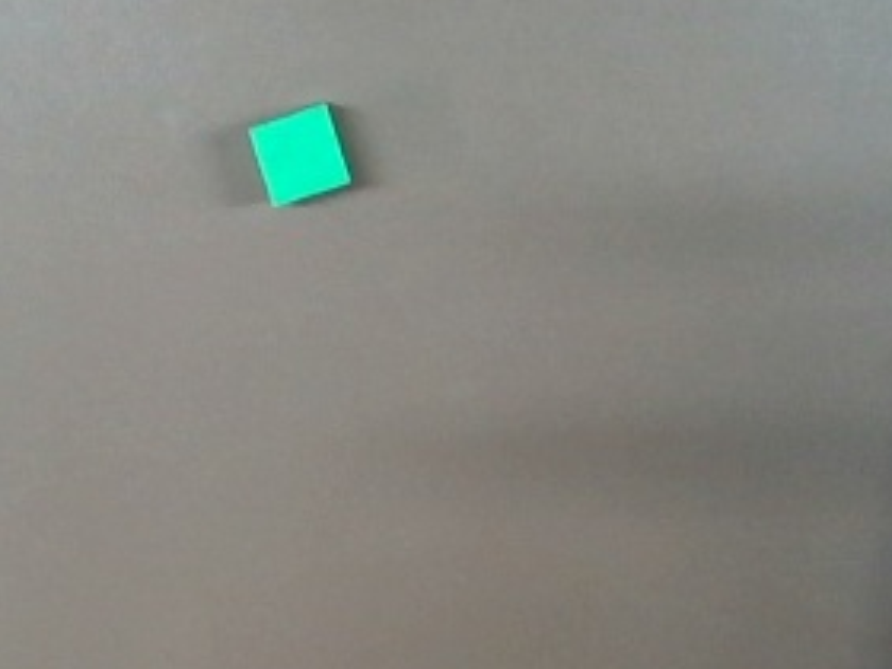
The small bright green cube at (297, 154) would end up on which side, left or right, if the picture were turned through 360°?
Left.
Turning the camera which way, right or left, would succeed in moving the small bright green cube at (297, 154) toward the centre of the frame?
Left.
